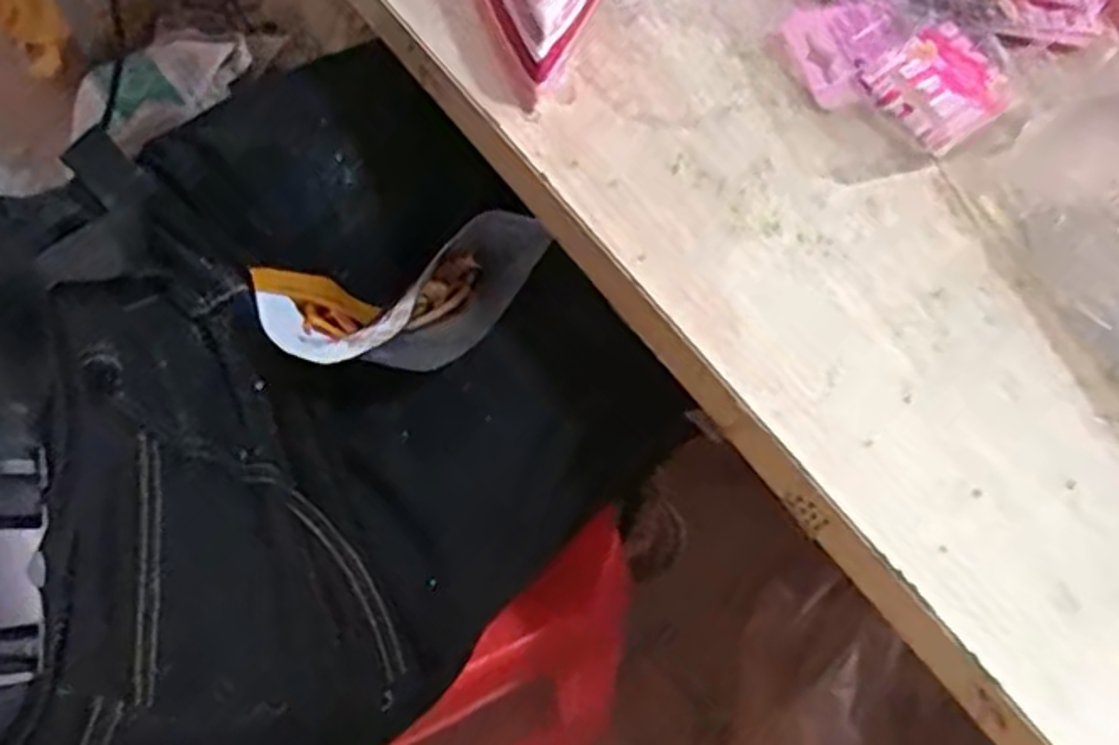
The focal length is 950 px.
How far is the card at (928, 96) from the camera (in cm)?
37.4
